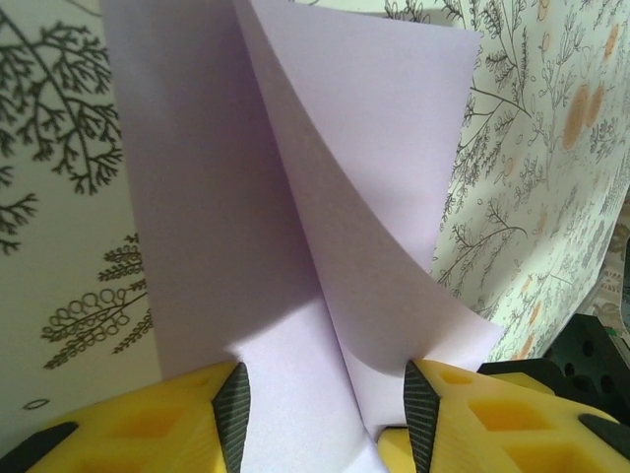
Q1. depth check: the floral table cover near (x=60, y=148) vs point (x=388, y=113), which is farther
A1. point (x=388, y=113)

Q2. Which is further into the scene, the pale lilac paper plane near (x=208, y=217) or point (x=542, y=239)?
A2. point (x=542, y=239)

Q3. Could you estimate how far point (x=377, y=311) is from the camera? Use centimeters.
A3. 9.3 centimetres

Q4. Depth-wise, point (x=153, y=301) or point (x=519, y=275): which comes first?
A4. point (x=153, y=301)

